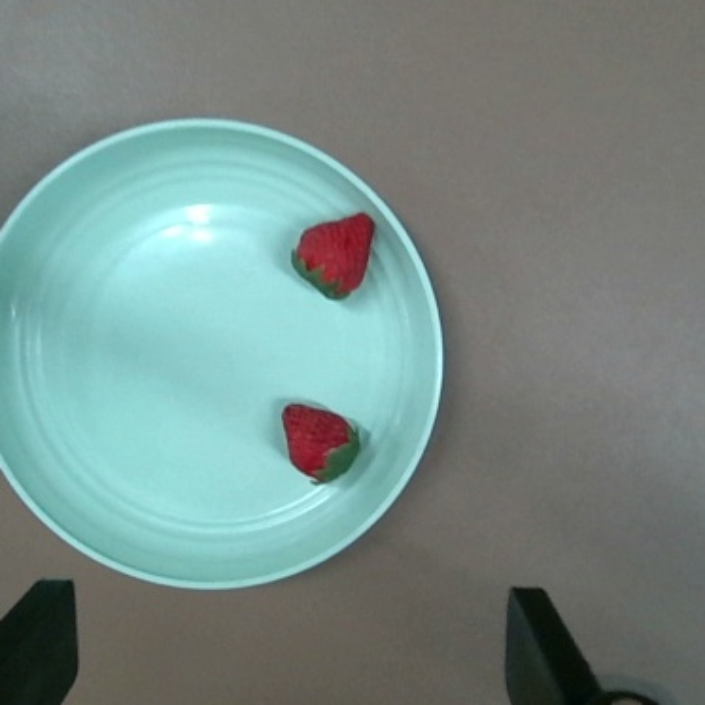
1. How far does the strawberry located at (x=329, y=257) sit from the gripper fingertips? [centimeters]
16.7 cm
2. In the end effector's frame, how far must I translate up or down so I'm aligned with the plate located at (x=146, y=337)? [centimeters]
up: 5.4 cm
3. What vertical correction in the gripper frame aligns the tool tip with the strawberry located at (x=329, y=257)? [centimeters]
up: 8.8 cm
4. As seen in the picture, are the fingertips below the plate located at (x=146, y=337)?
yes
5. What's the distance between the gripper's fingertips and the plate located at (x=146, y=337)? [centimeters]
19.1 cm
